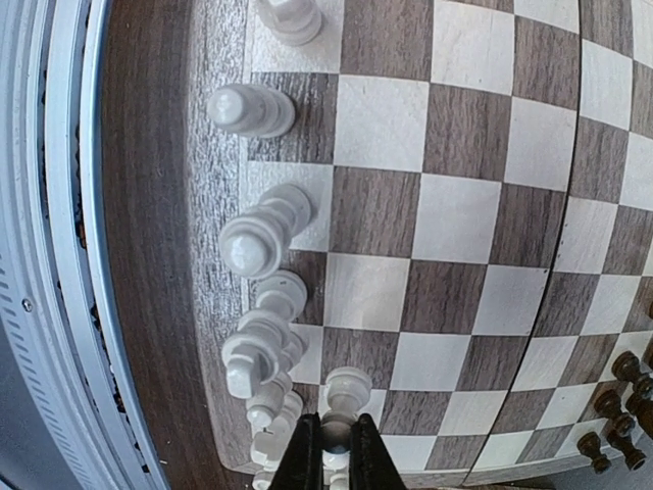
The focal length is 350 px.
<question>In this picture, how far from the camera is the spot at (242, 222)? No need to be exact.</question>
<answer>8 centimetres</answer>
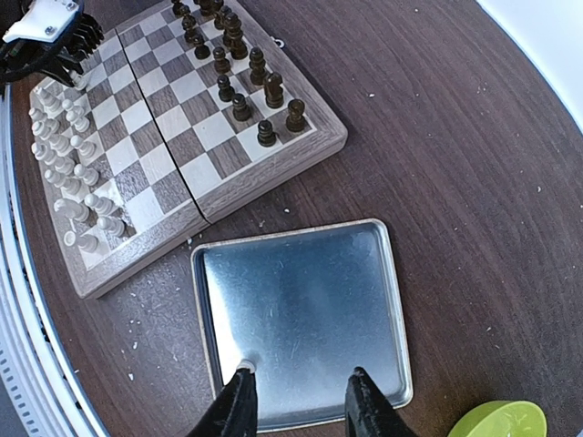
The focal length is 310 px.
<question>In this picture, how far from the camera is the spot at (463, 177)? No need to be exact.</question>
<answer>28 centimetres</answer>
